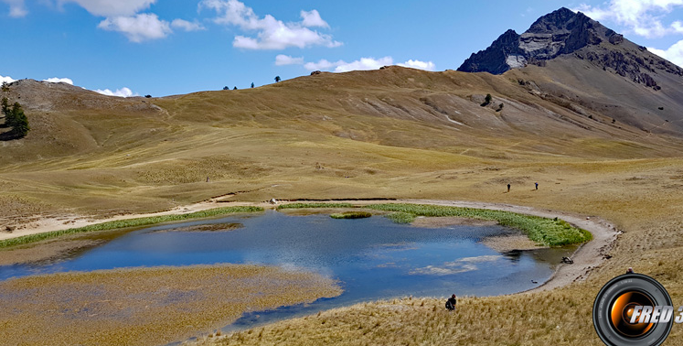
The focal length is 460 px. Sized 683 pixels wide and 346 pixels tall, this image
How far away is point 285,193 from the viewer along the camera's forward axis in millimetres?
79689

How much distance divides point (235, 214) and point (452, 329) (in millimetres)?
51001

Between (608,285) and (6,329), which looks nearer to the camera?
(608,285)

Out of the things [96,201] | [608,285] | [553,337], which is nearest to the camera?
[608,285]

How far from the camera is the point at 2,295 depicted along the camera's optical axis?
1318 inches

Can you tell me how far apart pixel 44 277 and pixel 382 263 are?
2859 cm

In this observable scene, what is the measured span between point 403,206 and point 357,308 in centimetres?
4270

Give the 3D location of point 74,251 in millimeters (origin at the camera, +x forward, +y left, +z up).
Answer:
(47941, 28178, -8259)

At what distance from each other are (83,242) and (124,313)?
2840cm

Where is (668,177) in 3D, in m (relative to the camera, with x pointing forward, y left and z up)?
(65.52, -46.78, -0.60)

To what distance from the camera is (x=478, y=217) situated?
60.0 m

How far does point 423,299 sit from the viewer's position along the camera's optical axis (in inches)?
1127

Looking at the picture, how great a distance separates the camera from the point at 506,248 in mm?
44064

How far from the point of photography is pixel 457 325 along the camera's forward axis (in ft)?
75.3

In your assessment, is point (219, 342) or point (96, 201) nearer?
point (219, 342)

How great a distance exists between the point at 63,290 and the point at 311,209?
133 ft

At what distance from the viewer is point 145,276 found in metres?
37.8

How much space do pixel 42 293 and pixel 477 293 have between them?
31672 millimetres

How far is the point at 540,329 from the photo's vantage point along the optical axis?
21.1 meters

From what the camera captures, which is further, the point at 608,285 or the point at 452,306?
the point at 452,306

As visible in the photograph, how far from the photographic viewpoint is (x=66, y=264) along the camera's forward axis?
42.3 meters

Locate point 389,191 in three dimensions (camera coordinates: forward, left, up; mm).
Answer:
(79255, -8408, -3269)

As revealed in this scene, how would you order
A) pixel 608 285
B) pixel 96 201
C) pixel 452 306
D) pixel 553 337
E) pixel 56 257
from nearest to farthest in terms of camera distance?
1. pixel 608 285
2. pixel 553 337
3. pixel 452 306
4. pixel 56 257
5. pixel 96 201
